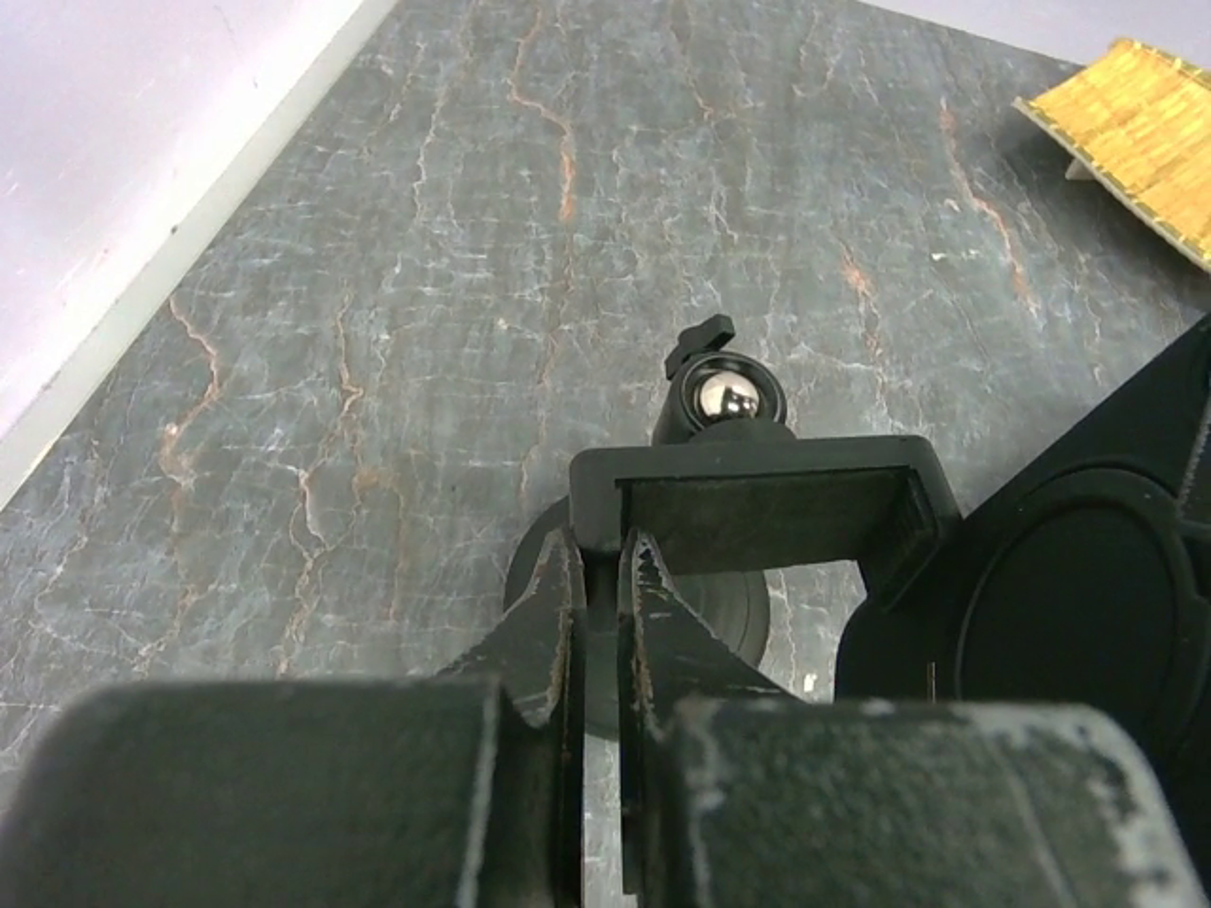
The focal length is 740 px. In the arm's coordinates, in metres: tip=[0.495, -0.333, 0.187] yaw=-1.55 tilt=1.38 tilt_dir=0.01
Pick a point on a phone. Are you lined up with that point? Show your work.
Phone: at (1088, 625)
Going straight down, the gripper lands at: (608, 549)
Offset right in the picture ≈ 0.069 m
Offset up in the picture ≈ -0.025 m
Picture right, in the arm's axes = (cos(yaw), sin(yaw)) = (cos(-1.55), sin(-1.55)) = (0.021, -1.000)
Picture up, in the arm's axes = (-sin(yaw), cos(yaw)) = (1.000, 0.021)
Move = offset right × picture right + offset up × picture up = 0.069 × (0.021, -1.000) + (-0.025) × (1.000, 0.021) = (-0.024, -0.070) m
New position = tip + move = (0.495, -0.333) + (-0.024, -0.070) = (0.471, -0.403) m
Distance to move = √((-0.024)² + (-0.070)²) = 0.074 m
Lined up (within 0.02 m)? 0.074 ≥ 0.02, so no
